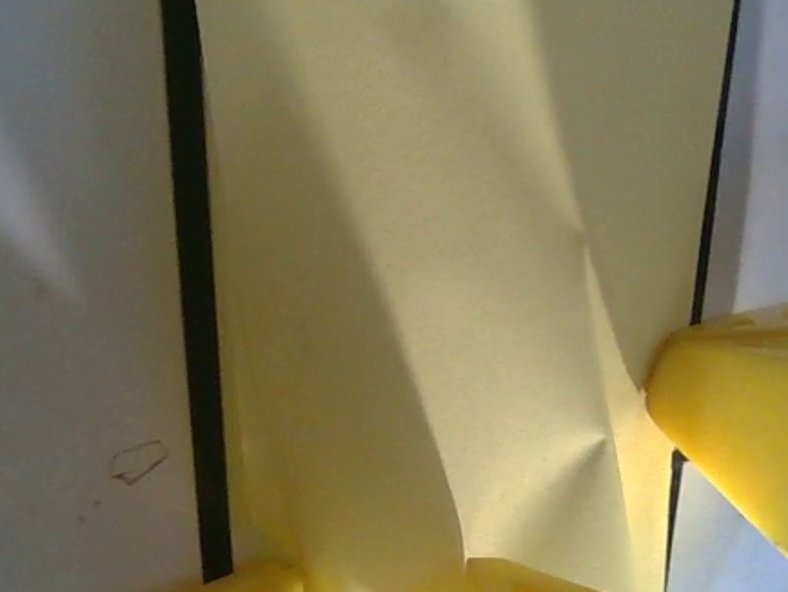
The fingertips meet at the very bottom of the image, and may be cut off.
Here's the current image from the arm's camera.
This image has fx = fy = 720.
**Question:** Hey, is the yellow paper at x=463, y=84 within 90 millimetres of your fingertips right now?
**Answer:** Yes.

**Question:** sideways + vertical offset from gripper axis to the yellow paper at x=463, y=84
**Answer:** 9 millimetres right; 60 millimetres up.

